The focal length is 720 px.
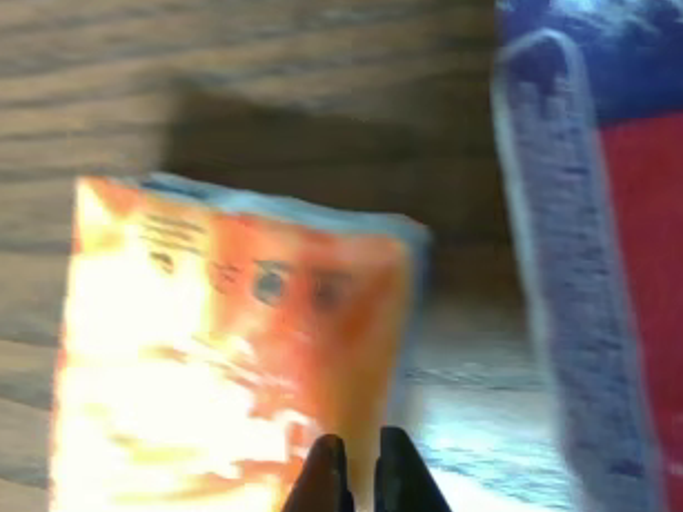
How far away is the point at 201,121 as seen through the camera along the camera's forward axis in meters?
0.13

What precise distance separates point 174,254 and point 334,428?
0.110 feet

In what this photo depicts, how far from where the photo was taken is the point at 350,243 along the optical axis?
9.9 cm

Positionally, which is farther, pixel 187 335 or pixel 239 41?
pixel 239 41

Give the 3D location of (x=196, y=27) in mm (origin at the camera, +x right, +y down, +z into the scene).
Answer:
(-26, -41, 128)

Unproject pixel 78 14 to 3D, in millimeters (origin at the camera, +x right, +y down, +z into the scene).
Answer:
(-49, -45, 133)

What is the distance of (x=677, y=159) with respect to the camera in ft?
0.21

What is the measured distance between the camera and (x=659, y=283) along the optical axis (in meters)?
0.07

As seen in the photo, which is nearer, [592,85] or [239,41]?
[592,85]

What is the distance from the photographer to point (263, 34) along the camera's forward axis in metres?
0.12

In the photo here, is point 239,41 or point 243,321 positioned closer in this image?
point 243,321

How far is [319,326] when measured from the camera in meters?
0.10

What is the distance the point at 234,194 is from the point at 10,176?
4.9 cm

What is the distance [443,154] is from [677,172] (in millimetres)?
58

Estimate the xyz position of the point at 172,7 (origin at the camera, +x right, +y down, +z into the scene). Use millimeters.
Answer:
(-30, -45, 129)

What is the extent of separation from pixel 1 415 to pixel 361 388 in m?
0.09

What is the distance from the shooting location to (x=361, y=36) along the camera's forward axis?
121 mm

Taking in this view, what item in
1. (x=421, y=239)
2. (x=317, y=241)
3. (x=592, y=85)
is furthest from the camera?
(x=421, y=239)

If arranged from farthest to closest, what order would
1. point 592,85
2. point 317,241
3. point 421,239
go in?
point 421,239 → point 317,241 → point 592,85

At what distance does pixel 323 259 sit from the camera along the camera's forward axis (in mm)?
99

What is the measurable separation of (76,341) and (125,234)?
0.76 inches

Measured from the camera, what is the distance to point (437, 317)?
0.410 ft

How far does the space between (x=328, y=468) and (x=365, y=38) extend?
7.2cm
